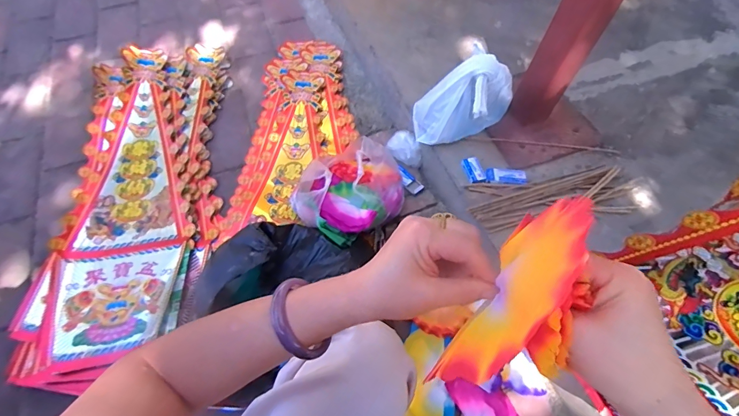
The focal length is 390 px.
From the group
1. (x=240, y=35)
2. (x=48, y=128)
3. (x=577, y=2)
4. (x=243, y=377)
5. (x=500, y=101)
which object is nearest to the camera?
(x=243, y=377)

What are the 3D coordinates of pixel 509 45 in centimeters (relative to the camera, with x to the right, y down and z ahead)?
(43.3, -50.4, 120.6)

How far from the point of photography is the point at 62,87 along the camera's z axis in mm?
1249

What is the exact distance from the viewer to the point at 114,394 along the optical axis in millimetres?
287

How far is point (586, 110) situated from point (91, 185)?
1.355m

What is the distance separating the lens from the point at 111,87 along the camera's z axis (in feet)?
3.810

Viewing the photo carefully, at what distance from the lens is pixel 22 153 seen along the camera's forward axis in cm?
107.6

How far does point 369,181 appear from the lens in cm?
88.7

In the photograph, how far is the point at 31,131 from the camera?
3.573 ft

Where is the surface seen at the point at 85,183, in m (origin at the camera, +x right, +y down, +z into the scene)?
(-0.759, -0.064, 1.020)

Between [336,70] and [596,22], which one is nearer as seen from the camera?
[596,22]

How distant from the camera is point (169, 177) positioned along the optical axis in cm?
103.1

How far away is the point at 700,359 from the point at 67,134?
148.7 cm

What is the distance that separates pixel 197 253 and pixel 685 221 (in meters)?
0.918

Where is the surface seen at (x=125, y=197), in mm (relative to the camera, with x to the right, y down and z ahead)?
(-641, -28, 1007)

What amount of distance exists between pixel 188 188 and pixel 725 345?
107.0cm

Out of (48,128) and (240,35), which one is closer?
(48,128)

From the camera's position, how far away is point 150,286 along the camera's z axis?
0.880m

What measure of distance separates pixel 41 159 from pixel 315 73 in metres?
0.830

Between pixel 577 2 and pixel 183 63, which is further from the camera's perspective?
pixel 183 63

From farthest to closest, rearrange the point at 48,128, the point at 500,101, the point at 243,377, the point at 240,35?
the point at 240,35 > the point at 48,128 > the point at 500,101 > the point at 243,377

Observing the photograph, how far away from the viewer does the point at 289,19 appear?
1395 mm

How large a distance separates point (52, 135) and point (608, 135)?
5.099 feet
